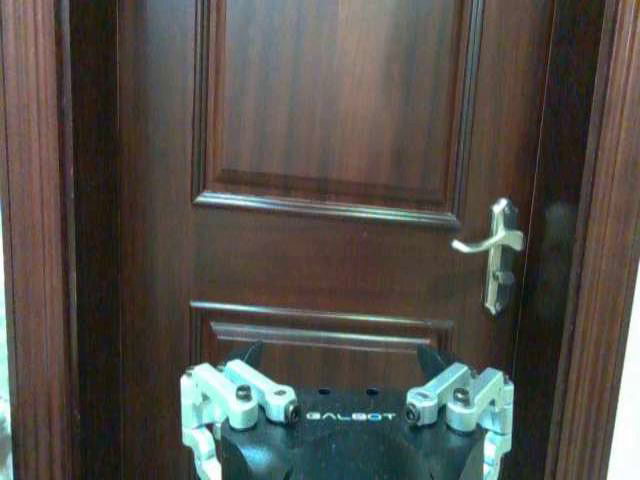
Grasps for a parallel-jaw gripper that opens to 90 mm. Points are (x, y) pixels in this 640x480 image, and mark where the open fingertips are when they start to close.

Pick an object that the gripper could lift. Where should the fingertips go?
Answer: [[479, 226], [479, 255]]

